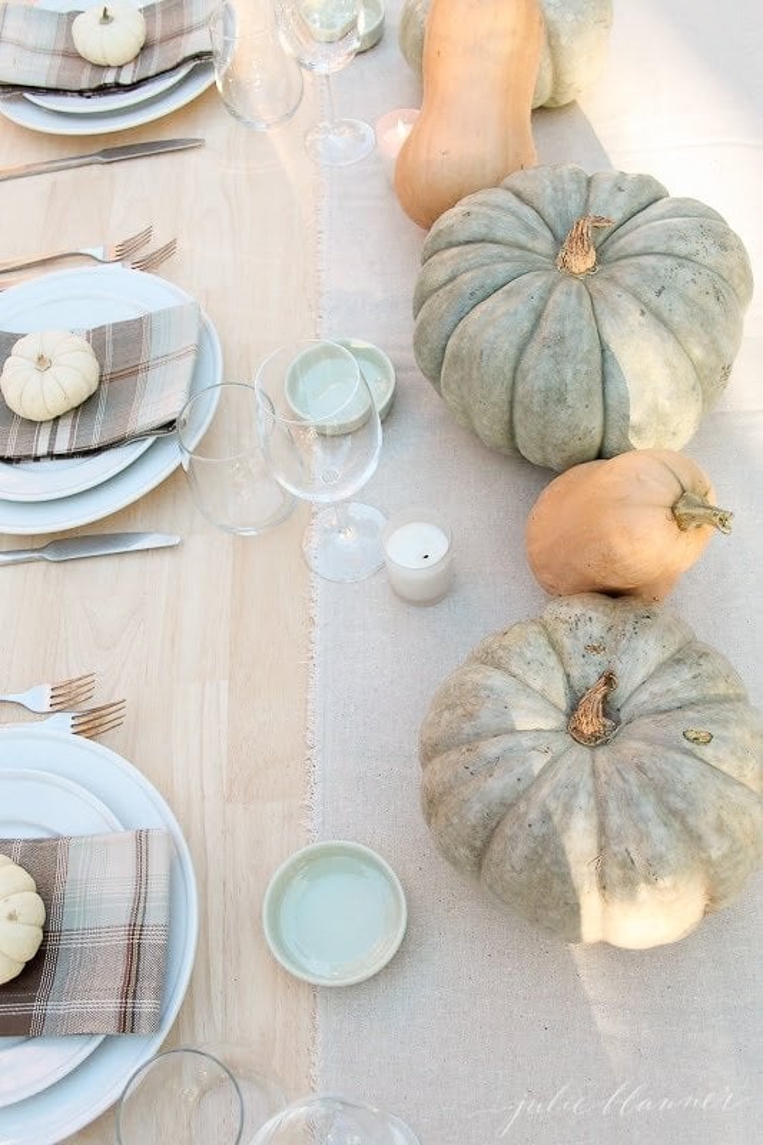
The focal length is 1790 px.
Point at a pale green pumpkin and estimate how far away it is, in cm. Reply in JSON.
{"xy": [580, 312], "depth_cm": 132.3}
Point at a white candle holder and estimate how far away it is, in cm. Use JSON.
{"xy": [418, 556], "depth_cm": 132.6}
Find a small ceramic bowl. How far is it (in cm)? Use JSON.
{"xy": [334, 913], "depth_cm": 122.0}
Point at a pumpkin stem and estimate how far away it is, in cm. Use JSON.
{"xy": [593, 713], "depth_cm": 115.3}
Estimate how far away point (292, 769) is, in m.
1.291
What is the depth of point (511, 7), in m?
1.506
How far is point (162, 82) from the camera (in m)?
1.688
